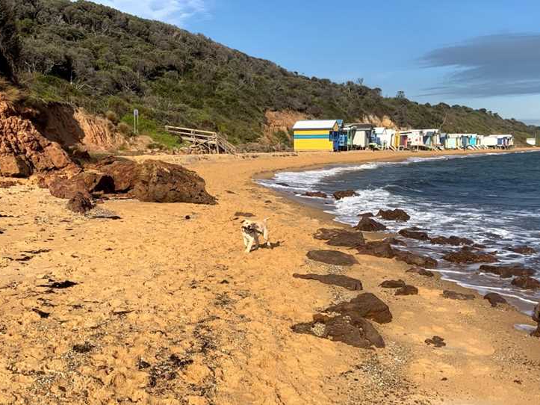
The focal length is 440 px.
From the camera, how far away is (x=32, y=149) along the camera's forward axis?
1297 cm

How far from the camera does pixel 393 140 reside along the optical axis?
2928 inches

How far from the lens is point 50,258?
6595 millimetres

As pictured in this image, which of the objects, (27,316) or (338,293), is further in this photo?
(338,293)

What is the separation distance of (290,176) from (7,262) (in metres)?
22.4

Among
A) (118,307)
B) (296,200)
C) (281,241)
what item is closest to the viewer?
(118,307)

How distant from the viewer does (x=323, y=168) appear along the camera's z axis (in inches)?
1420

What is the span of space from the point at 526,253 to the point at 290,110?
55.5 metres

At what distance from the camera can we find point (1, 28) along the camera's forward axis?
17.7 metres

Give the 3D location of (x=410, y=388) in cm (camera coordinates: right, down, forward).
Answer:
(137, 181, 419)

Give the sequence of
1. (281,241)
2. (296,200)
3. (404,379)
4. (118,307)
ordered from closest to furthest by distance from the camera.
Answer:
(404,379), (118,307), (281,241), (296,200)

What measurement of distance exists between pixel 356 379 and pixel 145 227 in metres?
6.34

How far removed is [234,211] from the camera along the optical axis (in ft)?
42.1

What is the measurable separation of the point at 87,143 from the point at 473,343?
23944 mm

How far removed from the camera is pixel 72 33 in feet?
157

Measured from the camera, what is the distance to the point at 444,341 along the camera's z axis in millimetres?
5365

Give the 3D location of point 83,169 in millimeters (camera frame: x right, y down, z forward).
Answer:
(-5578, -995, 13261)

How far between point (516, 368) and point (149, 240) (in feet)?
20.7

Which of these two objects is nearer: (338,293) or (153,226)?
(338,293)

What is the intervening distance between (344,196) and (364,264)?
10492mm

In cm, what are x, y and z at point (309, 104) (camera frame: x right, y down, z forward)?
(627, -1539, 6849)

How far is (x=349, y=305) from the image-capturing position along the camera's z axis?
19.2ft
